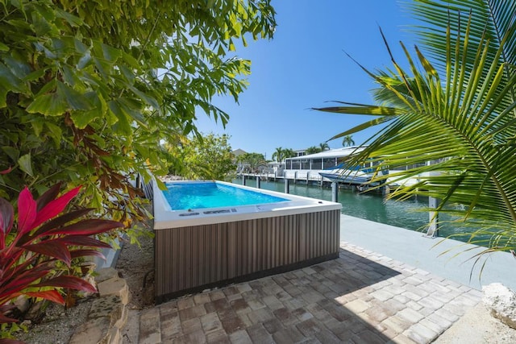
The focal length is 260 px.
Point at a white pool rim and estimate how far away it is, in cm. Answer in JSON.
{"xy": [233, 211], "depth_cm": 310.7}
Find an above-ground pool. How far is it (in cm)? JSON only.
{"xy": [235, 234], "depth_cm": 301.2}
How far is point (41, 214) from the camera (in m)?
1.315
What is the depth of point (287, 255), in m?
3.263
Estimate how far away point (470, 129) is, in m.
1.620
